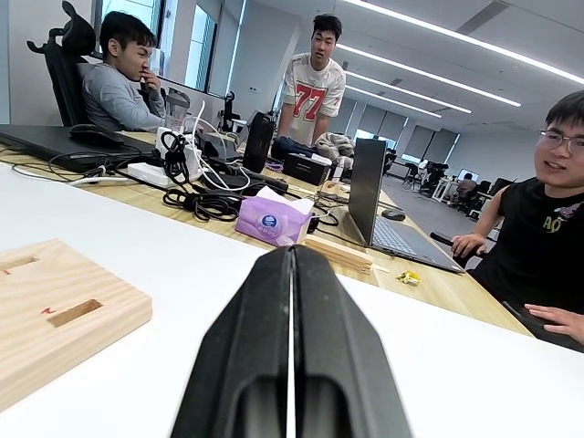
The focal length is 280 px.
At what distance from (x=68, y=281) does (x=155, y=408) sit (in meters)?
0.134

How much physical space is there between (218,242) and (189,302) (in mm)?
151

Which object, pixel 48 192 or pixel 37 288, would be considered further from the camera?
pixel 48 192

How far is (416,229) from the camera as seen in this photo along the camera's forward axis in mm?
984

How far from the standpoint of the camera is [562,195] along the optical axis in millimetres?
798

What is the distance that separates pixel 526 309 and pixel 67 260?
92.9cm

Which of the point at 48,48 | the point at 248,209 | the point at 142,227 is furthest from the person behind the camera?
the point at 48,48

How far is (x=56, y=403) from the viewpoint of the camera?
0.176 metres

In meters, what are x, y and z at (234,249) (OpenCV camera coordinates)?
(-0.089, 0.022, 0.428)

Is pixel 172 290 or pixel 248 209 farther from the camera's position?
pixel 248 209

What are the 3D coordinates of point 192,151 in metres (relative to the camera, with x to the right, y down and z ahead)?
(-0.234, -0.197, 0.653)

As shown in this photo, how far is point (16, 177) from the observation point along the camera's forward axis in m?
0.432

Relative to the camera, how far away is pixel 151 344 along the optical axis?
238mm

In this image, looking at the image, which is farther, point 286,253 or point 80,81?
point 80,81

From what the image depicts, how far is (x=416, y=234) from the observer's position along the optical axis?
922 millimetres

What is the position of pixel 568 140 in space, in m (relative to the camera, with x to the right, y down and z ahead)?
(0.721, -0.249, 0.711)

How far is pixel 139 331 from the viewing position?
24.6 centimetres

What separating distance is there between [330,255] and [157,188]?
1.296 ft

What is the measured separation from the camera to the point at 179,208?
0.537 meters

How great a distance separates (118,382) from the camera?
0.661ft

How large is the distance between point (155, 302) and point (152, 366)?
0.077 metres

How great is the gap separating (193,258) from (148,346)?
0.494ft

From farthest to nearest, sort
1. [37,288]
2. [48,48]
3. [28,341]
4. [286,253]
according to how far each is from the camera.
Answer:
[48,48]
[37,288]
[28,341]
[286,253]
